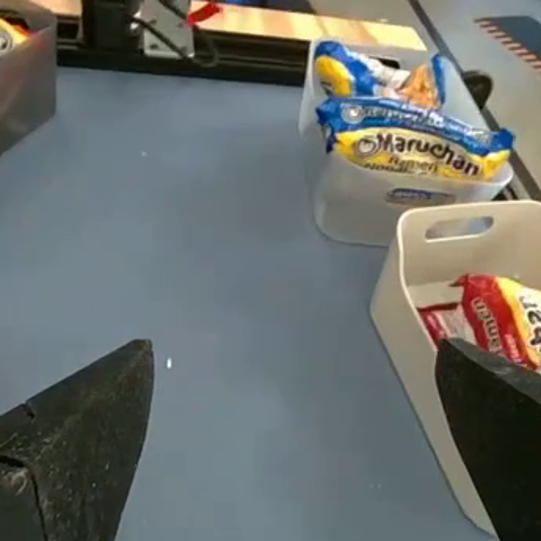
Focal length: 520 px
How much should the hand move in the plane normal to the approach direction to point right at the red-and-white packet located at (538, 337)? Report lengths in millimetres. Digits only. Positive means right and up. 134, -67
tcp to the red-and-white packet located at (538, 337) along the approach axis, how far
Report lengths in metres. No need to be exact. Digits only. 0.15
